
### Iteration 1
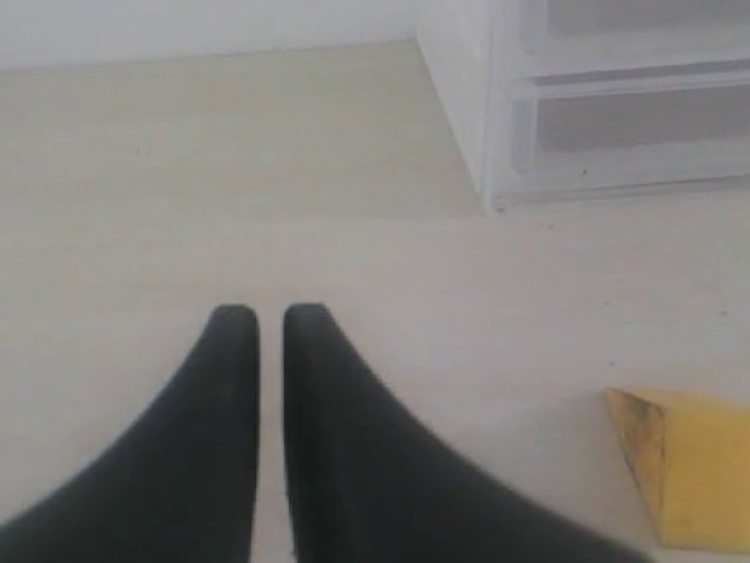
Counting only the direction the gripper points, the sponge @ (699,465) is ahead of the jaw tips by 130 mm.
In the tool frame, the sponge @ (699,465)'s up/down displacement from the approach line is 119 mm down.
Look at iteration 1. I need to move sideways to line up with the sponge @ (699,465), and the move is 140 mm right.

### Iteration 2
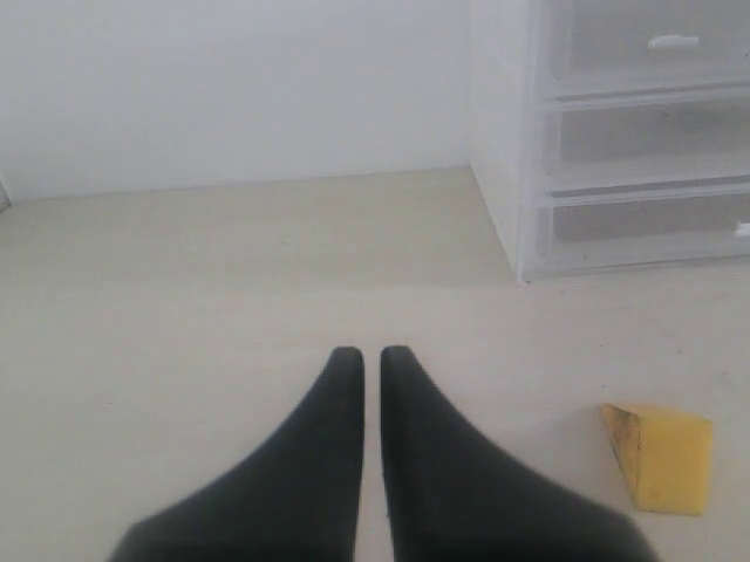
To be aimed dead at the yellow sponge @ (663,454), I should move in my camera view down.
